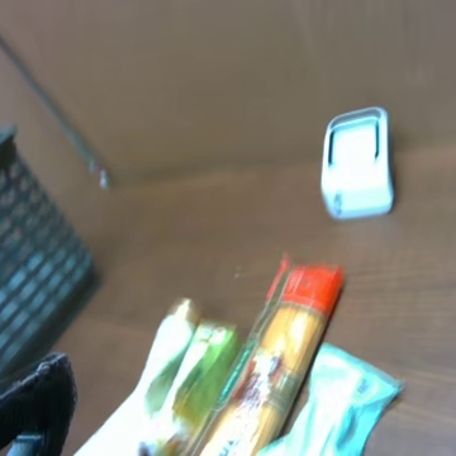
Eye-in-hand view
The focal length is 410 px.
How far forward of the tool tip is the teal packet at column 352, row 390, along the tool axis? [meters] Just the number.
0.191
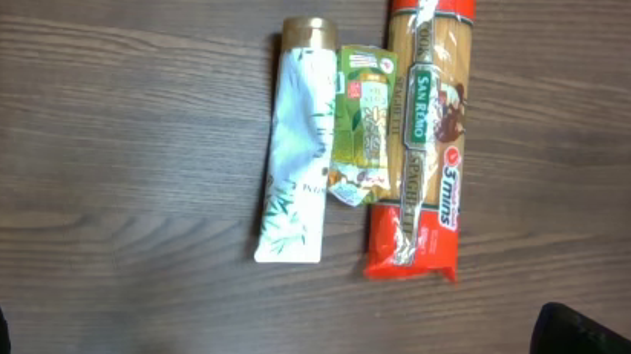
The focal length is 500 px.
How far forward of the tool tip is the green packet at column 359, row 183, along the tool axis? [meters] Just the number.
0.303
